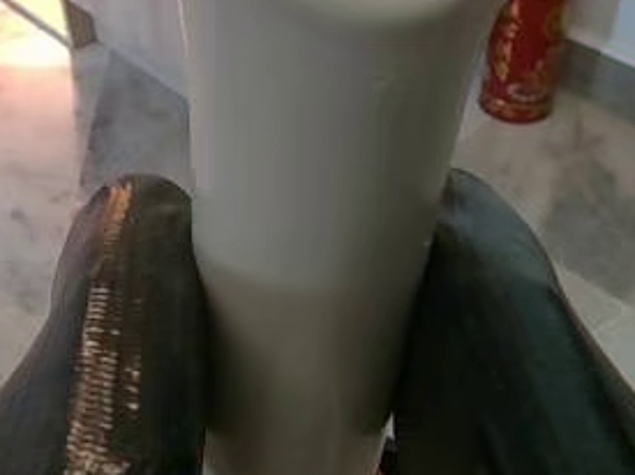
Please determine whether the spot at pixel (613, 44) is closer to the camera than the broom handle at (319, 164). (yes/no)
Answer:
No.
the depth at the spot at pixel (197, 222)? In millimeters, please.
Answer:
Around 78 millimeters.
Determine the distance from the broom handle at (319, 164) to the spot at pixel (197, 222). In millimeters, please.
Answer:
Around 14 millimeters.
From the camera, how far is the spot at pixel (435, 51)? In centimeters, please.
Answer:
Around 6.5 centimeters.
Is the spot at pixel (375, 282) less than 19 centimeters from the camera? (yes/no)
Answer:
Yes.
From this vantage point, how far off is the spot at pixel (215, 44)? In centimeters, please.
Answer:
Around 6.4 centimeters.
